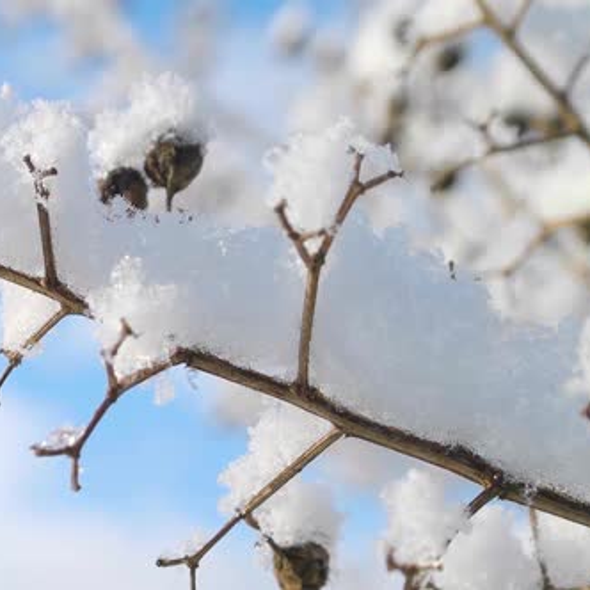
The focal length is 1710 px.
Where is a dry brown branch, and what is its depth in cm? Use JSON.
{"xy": [322, 255], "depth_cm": 15.0}
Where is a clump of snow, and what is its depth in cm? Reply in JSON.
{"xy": [294, 498], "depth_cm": 16.4}
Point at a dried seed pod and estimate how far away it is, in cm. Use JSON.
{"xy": [173, 164], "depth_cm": 17.3}
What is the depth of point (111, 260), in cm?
16.5
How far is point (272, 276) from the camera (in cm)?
16.6
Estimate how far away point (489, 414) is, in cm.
15.7
